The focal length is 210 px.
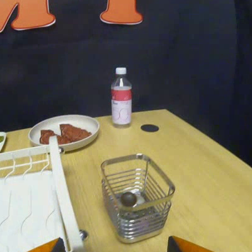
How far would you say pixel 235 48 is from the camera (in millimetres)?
730

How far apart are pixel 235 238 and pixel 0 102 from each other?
0.755 m

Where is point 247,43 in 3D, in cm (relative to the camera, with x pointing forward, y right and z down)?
(68.7, 50.2, -42.1)

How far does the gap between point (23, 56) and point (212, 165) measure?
64.4 centimetres

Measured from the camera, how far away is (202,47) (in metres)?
0.721

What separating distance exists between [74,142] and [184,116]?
1.769ft

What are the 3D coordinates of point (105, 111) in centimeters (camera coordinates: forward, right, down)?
(74.4, -7.5, -6.0)

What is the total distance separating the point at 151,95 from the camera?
0.777 meters

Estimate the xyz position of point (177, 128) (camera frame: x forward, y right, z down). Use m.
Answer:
(0.604, 0.153, 0.006)

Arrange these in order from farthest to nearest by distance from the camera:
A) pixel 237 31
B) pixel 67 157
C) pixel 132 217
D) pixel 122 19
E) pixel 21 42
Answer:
1. pixel 237 31
2. pixel 122 19
3. pixel 21 42
4. pixel 67 157
5. pixel 132 217

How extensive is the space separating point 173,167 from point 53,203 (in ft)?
0.810

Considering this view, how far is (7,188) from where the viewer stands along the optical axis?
0.327 m

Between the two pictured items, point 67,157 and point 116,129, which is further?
point 116,129

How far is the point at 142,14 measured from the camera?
0.630m

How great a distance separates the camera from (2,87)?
59.2 centimetres

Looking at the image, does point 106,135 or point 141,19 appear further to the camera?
point 141,19

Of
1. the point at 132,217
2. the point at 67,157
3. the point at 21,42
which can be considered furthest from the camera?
the point at 21,42

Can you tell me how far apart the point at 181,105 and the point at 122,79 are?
0.364 metres

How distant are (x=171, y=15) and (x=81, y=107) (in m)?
0.525

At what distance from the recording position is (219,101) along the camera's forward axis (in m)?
0.834

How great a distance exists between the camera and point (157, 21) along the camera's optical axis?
657 millimetres

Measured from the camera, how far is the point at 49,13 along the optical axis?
53.8cm

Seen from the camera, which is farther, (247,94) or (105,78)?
(247,94)
